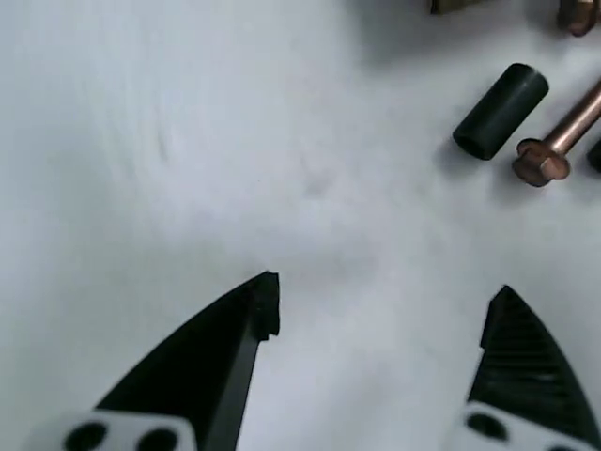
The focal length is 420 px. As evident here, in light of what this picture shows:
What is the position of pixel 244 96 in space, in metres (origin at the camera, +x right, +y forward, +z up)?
(-0.026, 0.196, 0.059)

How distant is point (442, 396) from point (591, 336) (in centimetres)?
6.1

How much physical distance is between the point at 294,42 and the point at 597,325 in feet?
0.56

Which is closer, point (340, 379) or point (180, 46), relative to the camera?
point (340, 379)

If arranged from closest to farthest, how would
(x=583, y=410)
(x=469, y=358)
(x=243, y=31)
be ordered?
(x=583, y=410) < (x=469, y=358) < (x=243, y=31)

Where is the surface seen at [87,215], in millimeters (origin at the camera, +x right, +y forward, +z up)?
(-101, 202, 4)

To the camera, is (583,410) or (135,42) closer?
(583,410)

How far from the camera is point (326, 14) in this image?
0.638 ft

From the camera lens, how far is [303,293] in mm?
181

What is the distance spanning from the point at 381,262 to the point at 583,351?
0.08m

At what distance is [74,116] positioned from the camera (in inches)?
8.26

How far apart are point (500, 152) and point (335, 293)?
0.09 metres

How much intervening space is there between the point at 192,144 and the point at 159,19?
0.07 metres

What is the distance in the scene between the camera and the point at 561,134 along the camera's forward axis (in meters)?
0.16

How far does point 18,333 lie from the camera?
201 mm

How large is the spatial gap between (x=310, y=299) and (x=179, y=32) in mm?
142

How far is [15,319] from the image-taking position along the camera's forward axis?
202 millimetres

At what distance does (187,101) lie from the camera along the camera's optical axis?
0.659 ft

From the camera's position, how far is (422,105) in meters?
0.18

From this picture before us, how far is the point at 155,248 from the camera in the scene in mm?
194

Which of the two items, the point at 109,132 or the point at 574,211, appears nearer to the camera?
the point at 574,211

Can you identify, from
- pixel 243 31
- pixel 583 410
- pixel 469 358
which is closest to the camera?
pixel 583 410

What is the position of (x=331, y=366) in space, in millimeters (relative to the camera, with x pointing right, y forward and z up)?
(12, 176, -59)
